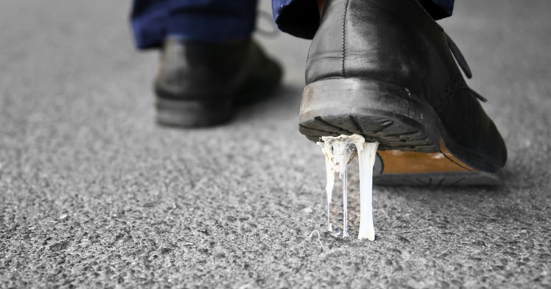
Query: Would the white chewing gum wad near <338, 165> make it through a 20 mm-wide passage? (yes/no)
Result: no
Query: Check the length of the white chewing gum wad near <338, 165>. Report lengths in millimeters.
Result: 70 mm
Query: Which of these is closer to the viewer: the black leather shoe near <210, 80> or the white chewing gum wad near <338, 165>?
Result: the white chewing gum wad
